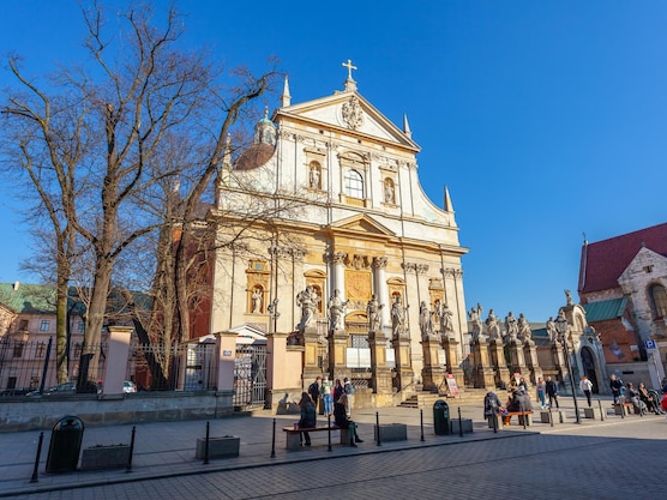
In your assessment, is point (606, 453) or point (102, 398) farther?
point (102, 398)

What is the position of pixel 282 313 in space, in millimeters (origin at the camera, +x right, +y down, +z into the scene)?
(-3273, 4085, 27128)

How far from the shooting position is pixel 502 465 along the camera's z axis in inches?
295

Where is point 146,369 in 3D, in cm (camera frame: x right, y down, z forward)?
(-1160, 746, 2637)

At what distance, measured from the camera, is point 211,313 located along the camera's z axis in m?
25.1

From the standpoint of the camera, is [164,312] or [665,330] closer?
[164,312]

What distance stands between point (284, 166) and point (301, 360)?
57.7ft

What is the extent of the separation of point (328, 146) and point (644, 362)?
2782 centimetres

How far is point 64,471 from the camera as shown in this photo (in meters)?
7.02

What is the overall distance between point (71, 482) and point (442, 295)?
96.8 feet

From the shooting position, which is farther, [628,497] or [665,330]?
[665,330]

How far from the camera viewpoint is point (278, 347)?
16.3m

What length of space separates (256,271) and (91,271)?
32.2 ft

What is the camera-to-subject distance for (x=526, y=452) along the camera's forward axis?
871cm

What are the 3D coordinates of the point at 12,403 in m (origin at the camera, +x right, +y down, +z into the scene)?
(-8.64, 4.13, 11.47)

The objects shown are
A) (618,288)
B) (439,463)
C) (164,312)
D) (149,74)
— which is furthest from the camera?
(618,288)

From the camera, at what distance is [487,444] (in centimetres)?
989

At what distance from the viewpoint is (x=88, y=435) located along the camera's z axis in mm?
10660

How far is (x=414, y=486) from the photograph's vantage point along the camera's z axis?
20.2 feet

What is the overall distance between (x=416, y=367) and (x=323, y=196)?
45.4 feet

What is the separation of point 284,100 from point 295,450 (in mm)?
29787

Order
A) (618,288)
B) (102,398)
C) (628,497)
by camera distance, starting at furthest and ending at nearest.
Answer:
(618,288), (102,398), (628,497)

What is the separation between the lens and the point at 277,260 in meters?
27.9
